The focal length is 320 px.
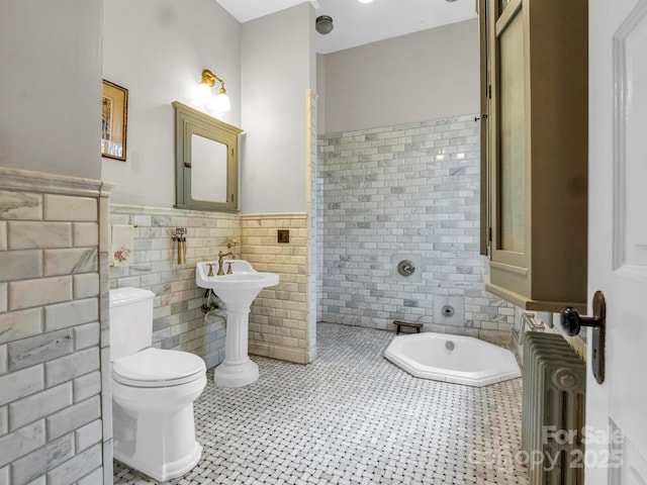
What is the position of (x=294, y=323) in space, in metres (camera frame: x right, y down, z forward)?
(-0.26, 0.73, 2.88)

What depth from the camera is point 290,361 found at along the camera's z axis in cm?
290

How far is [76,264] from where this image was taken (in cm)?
102

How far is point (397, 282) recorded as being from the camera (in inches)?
148

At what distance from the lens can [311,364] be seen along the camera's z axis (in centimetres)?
286

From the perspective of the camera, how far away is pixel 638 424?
1.48ft

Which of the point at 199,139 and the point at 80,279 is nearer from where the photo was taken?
the point at 80,279

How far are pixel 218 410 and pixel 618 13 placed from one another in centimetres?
246

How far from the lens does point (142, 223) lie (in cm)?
219

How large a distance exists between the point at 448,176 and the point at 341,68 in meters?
1.92

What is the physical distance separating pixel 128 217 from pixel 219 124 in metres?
1.18

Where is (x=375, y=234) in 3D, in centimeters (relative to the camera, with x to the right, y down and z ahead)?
(63, -9, 387)

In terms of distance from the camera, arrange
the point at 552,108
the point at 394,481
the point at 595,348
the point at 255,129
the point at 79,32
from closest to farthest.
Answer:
the point at 595,348 → the point at 552,108 → the point at 79,32 → the point at 394,481 → the point at 255,129

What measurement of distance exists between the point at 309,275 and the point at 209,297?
87 cm

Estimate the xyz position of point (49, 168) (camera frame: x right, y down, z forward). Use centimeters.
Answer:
(-82, -22, 96)

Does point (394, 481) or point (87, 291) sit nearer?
point (87, 291)

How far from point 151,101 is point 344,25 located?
2323 mm

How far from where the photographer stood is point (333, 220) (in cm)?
410

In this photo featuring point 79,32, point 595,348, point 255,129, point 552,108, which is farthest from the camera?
point 255,129

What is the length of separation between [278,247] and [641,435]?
2.67 metres

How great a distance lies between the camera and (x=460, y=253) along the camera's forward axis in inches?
136

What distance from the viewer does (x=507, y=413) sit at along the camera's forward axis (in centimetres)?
205

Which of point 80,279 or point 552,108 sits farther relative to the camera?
point 80,279
